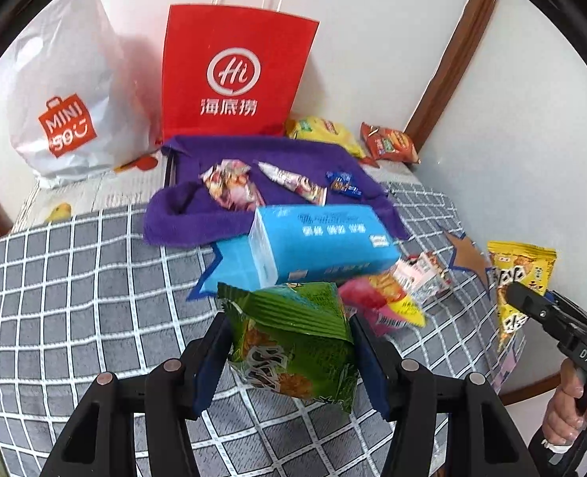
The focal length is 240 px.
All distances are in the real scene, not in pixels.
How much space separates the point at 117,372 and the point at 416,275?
1.183ft

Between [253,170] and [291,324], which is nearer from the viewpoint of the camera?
[291,324]

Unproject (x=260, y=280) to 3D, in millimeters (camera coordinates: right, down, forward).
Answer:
(-34, 43, 250)

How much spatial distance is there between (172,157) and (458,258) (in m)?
0.537

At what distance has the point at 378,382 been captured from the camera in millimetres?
69

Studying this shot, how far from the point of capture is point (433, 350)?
9.80 inches

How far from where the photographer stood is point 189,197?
0.301m

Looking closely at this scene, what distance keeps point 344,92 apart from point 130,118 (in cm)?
47.3

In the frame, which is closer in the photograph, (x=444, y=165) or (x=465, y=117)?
(x=465, y=117)

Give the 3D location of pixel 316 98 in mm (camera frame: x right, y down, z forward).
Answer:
(54, -333, 506)

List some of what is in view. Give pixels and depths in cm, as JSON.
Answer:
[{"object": "green pack", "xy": [294, 337], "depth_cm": 8.5}]

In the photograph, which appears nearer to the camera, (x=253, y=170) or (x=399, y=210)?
(x=253, y=170)

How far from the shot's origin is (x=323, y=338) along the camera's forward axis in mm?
87

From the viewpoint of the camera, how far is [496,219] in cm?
47.2

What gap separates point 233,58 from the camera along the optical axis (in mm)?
290

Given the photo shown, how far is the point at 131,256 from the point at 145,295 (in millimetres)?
53

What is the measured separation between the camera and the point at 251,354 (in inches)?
3.39

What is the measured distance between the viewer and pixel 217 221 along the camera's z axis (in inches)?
10.04
